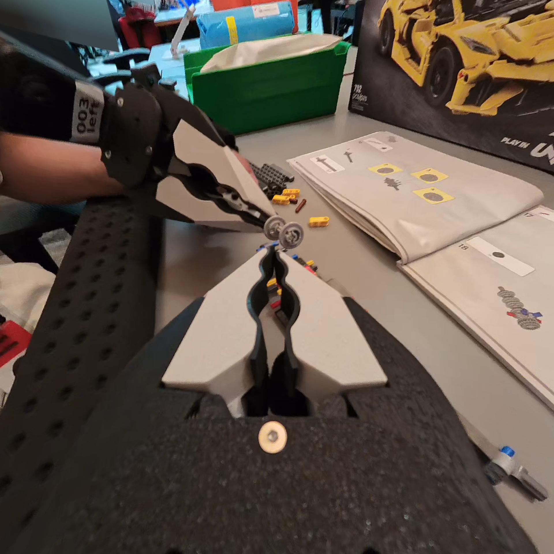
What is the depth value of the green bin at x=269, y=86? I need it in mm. 409
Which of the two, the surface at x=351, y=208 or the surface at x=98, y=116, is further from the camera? surface at x=351, y=208
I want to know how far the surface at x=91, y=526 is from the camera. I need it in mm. 39
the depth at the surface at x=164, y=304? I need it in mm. 227
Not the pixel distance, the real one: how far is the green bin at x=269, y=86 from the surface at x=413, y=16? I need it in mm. 225
